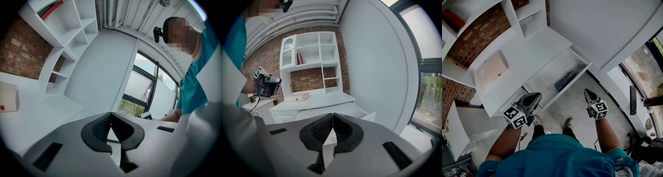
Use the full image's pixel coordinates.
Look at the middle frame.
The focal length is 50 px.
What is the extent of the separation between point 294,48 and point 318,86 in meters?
0.828

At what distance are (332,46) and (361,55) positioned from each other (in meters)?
0.515

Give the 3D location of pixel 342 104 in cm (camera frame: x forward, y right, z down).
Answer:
(51.5, 10.5, 16.1)

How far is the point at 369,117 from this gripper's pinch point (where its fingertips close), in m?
0.308

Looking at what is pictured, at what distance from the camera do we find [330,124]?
0.313 feet

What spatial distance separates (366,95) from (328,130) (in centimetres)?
83.6

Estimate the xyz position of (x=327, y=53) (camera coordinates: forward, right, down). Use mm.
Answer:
(953, -108, -729)

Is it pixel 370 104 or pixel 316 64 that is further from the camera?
pixel 316 64

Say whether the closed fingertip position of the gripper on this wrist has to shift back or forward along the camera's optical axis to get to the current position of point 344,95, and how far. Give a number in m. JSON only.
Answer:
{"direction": "forward", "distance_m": 0.594}

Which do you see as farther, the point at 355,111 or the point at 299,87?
the point at 299,87

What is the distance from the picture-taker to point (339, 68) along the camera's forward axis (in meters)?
0.805

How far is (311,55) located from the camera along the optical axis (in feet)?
2.980

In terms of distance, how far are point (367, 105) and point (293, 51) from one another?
1468mm

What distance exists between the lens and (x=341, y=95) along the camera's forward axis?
714 mm

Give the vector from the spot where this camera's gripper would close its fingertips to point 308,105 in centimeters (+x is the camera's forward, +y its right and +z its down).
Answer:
(37.6, -22.8, 11.8)

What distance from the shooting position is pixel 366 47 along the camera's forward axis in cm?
52.8

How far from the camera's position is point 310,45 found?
0.673 meters

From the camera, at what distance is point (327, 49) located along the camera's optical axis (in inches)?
33.55

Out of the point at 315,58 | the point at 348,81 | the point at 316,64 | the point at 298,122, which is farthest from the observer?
the point at 348,81

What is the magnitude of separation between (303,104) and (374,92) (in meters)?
0.881

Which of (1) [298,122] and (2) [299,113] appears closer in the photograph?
(1) [298,122]

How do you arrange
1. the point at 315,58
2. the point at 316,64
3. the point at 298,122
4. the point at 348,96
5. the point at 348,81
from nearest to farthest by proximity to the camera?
the point at 298,122 → the point at 348,96 → the point at 316,64 → the point at 315,58 → the point at 348,81

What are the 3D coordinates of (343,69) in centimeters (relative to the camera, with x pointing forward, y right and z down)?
(114.3, 26.0, -43.1)

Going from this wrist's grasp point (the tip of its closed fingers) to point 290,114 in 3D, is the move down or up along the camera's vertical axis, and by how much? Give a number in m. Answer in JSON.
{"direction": "down", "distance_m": 0.203}

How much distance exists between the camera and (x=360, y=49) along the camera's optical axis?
25.96 inches

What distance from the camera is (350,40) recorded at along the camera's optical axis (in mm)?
811

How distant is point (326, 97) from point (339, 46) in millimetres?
1218
